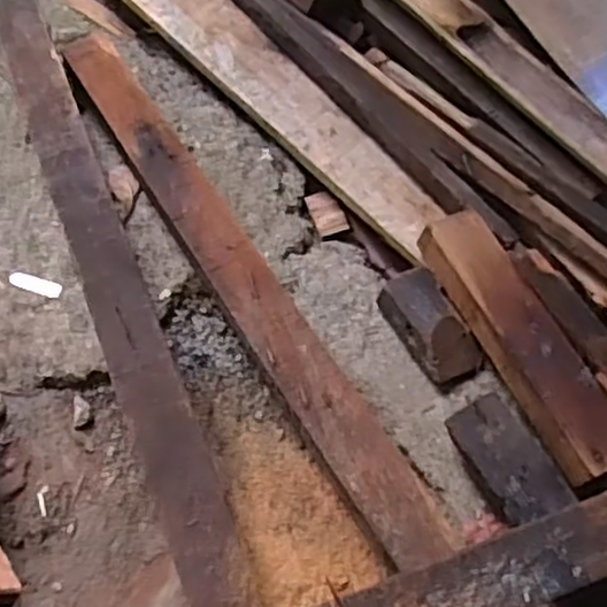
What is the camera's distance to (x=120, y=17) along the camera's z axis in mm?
1048

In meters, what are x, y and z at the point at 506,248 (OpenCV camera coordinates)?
(0.210, -0.057, 0.850)

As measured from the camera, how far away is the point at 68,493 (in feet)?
2.63

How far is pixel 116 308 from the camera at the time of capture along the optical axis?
30.25 inches

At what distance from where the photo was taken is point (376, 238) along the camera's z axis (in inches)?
35.88

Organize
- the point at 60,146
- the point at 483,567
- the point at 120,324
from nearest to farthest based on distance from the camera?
the point at 483,567
the point at 120,324
the point at 60,146

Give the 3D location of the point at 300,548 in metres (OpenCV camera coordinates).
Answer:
(-0.003, 0.230, 0.754)

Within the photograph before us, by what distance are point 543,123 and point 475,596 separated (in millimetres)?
510

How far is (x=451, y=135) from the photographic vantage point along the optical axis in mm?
893

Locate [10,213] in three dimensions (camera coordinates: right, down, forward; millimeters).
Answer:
(-338, -104, 918)

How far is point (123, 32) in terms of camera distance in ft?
3.41

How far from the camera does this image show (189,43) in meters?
0.97

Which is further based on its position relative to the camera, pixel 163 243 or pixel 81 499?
pixel 163 243

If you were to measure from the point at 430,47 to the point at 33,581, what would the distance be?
0.73m

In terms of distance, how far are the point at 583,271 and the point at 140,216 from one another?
1.578ft

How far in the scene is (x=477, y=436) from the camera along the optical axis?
75.9cm

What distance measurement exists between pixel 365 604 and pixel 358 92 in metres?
0.56

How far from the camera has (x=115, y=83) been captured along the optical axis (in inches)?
37.05

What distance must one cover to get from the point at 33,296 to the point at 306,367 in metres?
0.32

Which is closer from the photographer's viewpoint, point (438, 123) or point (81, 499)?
point (81, 499)

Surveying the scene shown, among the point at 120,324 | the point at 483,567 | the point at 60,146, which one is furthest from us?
the point at 60,146

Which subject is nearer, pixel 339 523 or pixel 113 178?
pixel 339 523

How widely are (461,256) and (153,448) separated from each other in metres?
0.35
